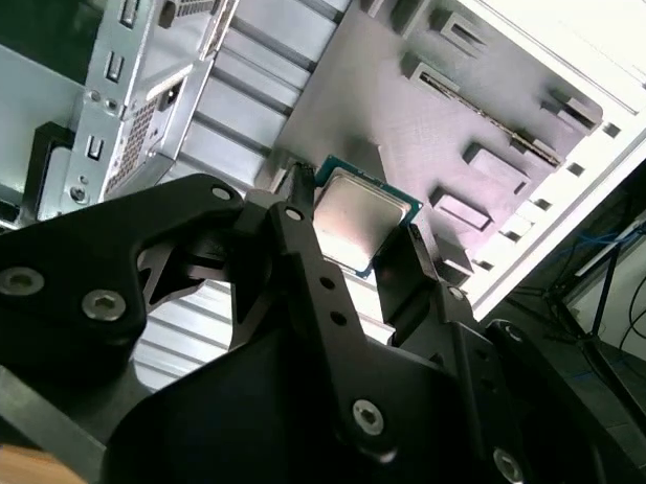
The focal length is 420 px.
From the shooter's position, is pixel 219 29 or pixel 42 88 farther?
pixel 219 29

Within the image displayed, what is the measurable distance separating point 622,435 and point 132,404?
8.537 feet

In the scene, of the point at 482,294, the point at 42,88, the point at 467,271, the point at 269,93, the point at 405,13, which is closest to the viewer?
the point at 42,88

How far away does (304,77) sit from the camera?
0.32m

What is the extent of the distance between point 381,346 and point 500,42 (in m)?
0.30

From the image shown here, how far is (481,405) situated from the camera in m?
0.08

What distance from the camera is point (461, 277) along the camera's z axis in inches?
14.76

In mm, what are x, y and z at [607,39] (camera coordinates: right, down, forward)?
(211, -151, 305)

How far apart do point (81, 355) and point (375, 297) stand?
15.61 inches

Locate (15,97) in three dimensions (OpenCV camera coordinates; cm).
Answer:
(-13.6, -6.4, 18.0)

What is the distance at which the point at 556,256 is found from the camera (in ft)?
4.61

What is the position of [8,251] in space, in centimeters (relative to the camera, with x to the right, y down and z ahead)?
(-5.0, 0.2, 6.5)

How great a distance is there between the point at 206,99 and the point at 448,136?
200mm

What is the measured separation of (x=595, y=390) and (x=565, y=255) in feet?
2.63

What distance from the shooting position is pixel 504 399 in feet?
0.27

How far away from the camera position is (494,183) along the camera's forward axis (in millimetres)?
361

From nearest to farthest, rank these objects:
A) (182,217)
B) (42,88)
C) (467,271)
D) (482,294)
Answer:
(182,217), (42,88), (467,271), (482,294)

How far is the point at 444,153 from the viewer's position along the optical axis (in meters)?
0.35

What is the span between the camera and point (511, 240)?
40.4cm

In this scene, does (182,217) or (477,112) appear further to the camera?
(477,112)

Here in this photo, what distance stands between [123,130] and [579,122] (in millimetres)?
312

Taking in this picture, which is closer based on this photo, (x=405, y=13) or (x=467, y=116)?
(x=405, y=13)

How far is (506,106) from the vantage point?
32.7 cm
